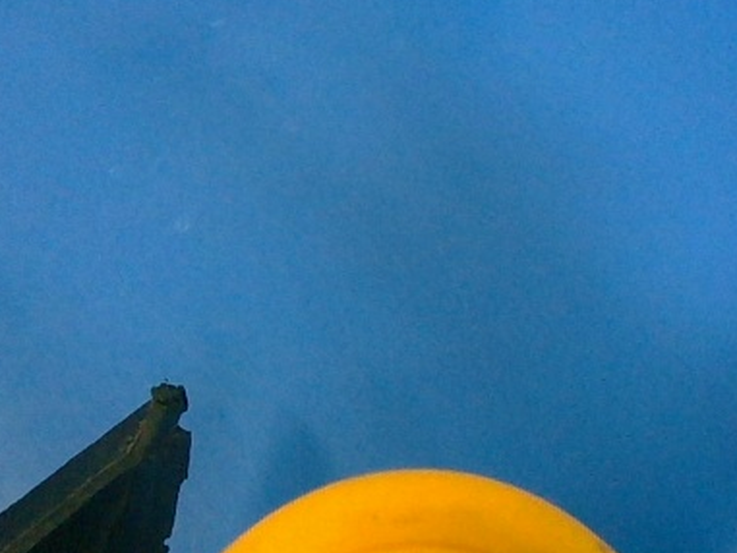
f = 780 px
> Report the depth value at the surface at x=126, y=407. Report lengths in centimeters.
About 13 cm.
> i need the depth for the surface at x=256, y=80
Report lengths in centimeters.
About 15 cm.
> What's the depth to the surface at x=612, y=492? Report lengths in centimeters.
About 12 cm.
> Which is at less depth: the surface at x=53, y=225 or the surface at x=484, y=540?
The surface at x=484, y=540.
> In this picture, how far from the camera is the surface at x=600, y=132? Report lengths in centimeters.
About 15 cm.
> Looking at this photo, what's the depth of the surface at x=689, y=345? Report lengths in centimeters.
About 13 cm.
